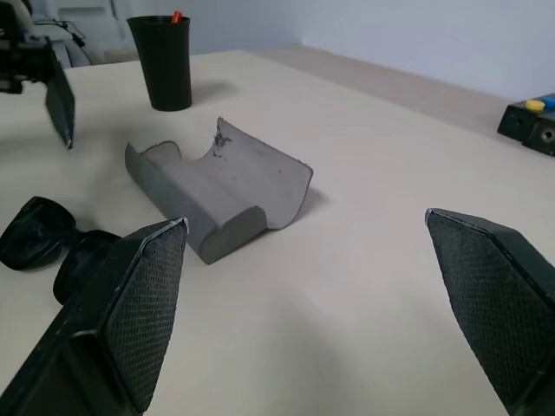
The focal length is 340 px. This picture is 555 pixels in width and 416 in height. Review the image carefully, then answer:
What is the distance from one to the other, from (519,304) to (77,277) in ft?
0.750

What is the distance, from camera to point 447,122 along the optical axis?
47.9 centimetres

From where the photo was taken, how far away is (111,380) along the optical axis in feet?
0.195

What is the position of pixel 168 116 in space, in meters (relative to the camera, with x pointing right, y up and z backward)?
(-0.146, 0.129, -0.475)

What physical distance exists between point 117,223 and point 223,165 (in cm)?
11.3

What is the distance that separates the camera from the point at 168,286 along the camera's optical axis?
8.4cm

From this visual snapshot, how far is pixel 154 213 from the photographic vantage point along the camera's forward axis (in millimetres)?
287

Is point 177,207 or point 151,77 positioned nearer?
point 177,207

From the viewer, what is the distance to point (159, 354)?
75 mm

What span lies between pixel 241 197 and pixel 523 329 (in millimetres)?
257

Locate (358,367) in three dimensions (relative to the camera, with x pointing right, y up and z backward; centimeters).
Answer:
(4.4, -8.3, -17.6)

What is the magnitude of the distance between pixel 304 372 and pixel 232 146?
8.90 inches

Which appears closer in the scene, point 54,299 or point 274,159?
point 54,299

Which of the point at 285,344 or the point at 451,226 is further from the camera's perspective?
the point at 285,344

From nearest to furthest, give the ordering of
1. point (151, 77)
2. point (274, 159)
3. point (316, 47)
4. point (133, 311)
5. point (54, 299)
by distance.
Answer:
point (133, 311), point (54, 299), point (274, 159), point (151, 77), point (316, 47)

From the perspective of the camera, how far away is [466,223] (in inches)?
3.17

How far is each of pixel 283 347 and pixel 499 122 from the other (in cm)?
48.5

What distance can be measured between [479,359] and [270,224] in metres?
0.205

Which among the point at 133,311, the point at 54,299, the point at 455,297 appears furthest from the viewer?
the point at 54,299

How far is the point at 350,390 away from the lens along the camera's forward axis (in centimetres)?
16.6

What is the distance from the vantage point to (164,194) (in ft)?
0.864

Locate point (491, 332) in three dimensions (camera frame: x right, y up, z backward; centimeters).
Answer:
(4.6, -2.6, -7.1)

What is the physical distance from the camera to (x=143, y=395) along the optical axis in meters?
0.068
